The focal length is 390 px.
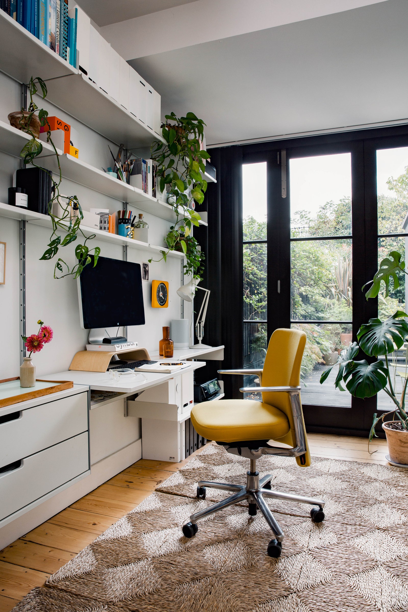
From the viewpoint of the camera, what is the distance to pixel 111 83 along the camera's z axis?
2.16m

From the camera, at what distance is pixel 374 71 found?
256 centimetres

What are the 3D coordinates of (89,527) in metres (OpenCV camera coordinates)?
(-0.58, 1.11, 1.98)

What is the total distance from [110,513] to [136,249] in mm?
1755

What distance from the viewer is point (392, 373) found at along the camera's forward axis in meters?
3.30

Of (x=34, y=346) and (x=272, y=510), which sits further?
(x=272, y=510)

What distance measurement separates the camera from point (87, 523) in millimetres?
2010

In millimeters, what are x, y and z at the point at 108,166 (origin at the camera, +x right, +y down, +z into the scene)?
(-645, -939, 2656)

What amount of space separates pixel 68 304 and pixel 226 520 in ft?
4.77

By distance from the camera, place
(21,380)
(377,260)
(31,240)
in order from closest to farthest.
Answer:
1. (21,380)
2. (31,240)
3. (377,260)

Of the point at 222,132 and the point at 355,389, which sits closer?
the point at 355,389

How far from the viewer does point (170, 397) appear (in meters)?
2.58

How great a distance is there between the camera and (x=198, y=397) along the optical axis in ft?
10.3

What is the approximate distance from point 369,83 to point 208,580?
3069 millimetres

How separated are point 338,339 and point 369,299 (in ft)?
1.42

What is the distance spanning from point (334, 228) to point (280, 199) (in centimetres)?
56

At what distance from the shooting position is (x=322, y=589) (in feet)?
5.02

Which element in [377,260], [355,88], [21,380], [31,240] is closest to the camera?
[21,380]

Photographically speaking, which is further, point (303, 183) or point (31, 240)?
point (303, 183)

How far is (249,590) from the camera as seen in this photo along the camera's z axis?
1518 millimetres

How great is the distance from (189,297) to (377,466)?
6.01 feet

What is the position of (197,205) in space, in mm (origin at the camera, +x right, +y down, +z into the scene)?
(-62, -962, 3789)

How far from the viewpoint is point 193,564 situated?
5.48 feet
